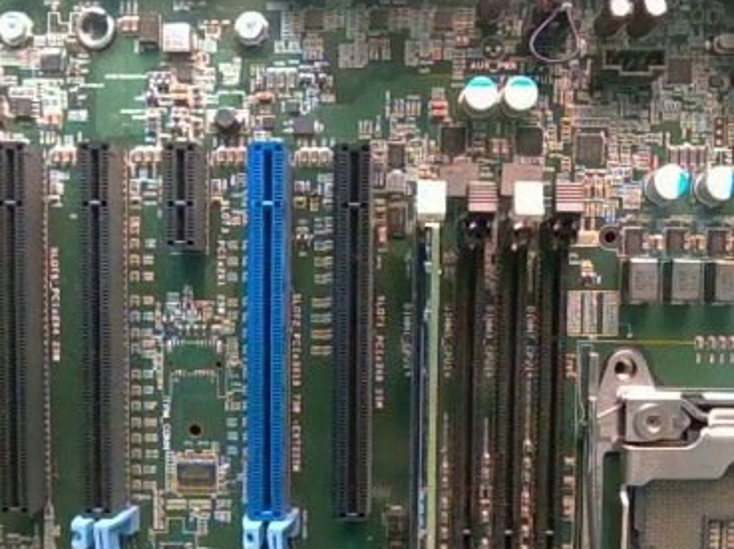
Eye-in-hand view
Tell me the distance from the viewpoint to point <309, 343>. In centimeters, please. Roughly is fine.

About 20 centimetres

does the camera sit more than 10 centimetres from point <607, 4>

Yep

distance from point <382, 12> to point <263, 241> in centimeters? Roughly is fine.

About 6 centimetres

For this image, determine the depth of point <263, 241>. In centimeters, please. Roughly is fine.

About 19 centimetres

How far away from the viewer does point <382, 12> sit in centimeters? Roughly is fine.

About 20 centimetres

